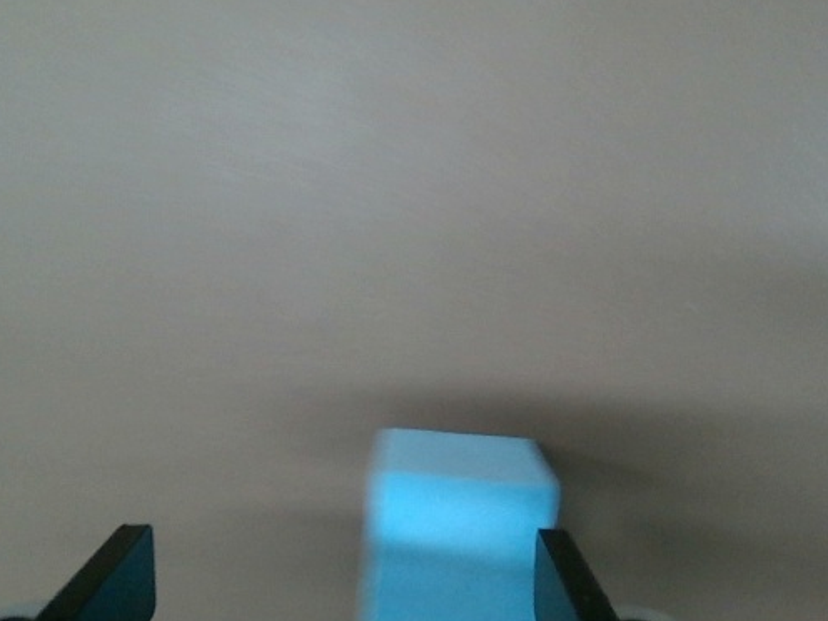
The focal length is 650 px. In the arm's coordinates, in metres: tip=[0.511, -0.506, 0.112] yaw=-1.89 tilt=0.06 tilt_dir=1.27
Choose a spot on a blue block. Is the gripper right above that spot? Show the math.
Blue block: at (458, 501)
Where the gripper would land: (379, 421)
Offset right in the image ≈ 0.029 m
Offset up in the image ≈ 0.000 m
Image right, in the arm's axes = (cos(yaw), sin(yaw)) = (cos(-1.89), sin(-1.89)) = (-0.314, -0.949)
Image up, in the arm's axes = (-sin(yaw), cos(yaw)) = (0.949, -0.314)
Move = offset right × image right + offset up × image up = 0.029 × (-0.314, -0.949) + 0.000 × (0.949, -0.314) = (-0.009, -0.028) m
Target = tip + move = (0.511, -0.506) + (-0.009, -0.028) = (0.502, -0.534) m
Length of the move = √((-0.009)² + (-0.028)²) = 0.029 m
Lined up (within 0.02 m)? 0.029 ≥ 0.02, so no
